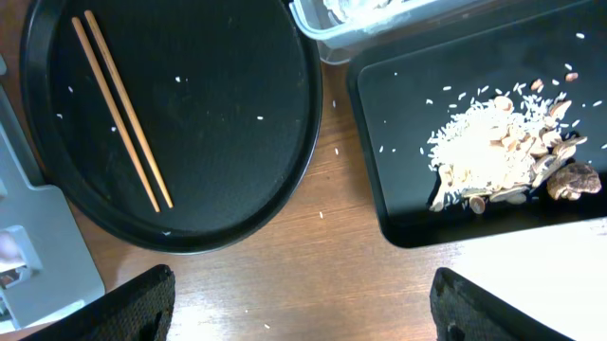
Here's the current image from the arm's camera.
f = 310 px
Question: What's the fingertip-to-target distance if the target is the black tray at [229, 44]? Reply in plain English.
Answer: About 29.3 cm from the black tray at [229, 44].

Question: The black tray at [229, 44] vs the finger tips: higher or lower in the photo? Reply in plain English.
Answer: In the photo, the black tray at [229, 44] appears higher than the finger tips.

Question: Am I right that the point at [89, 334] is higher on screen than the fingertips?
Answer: No.

